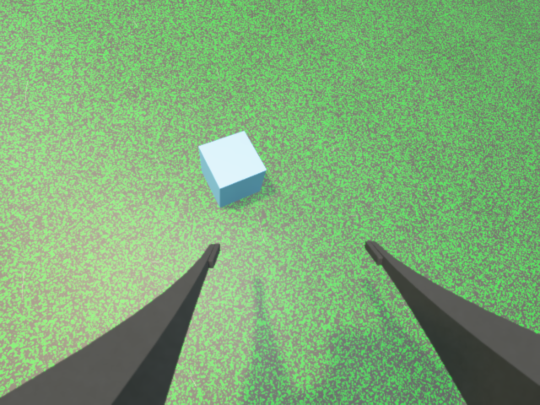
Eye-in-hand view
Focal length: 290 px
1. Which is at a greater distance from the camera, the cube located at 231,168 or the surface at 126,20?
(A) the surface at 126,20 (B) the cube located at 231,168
A
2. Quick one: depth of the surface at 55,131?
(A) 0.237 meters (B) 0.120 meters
A
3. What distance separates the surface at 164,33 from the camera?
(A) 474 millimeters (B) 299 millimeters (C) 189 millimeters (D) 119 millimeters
B
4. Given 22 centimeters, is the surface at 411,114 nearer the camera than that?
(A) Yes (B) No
B
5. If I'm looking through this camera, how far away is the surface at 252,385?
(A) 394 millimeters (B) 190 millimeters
B
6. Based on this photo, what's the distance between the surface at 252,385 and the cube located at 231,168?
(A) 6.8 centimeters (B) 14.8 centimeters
B
